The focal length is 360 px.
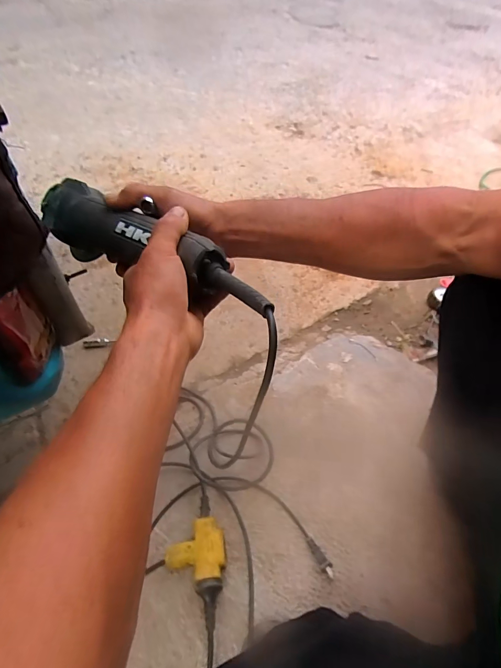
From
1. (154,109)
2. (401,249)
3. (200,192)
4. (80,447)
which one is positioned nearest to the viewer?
(80,447)

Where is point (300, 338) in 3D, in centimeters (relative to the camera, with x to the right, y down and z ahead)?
(13.1, 1.3, 94.2)

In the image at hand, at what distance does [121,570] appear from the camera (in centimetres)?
17.1

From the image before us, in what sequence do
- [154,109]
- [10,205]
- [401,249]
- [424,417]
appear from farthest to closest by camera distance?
[154,109]
[424,417]
[401,249]
[10,205]

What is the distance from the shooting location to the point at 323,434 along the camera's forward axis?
691 mm

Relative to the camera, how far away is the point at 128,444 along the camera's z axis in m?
0.205

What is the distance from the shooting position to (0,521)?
0.549ft

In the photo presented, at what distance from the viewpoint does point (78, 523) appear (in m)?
0.167

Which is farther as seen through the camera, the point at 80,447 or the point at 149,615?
the point at 149,615

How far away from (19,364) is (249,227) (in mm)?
268

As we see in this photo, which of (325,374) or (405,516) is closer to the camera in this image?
(405,516)

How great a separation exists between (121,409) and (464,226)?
32.1 centimetres

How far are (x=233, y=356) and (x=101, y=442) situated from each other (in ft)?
2.237

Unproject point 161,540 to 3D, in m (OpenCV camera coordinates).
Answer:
(-0.144, 0.334, 0.582)

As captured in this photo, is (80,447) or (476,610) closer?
(80,447)

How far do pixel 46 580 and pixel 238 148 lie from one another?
167.0 centimetres

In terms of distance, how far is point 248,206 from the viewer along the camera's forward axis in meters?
0.374

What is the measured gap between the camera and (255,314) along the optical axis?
964 millimetres

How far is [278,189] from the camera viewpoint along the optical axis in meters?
1.368

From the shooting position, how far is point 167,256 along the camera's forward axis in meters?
0.297

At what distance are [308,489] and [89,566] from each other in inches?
21.14

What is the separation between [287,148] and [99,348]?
1225 millimetres

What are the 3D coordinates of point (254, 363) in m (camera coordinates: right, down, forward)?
(0.010, 0.071, 0.877)
